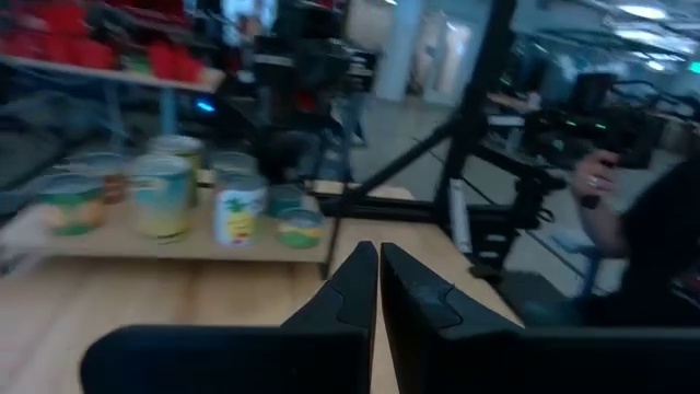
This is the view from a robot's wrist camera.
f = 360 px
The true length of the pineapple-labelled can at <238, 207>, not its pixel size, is 9.8 cm.
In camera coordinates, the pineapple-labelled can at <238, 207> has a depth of 46.4 cm.
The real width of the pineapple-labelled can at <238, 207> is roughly 6.3 cm.
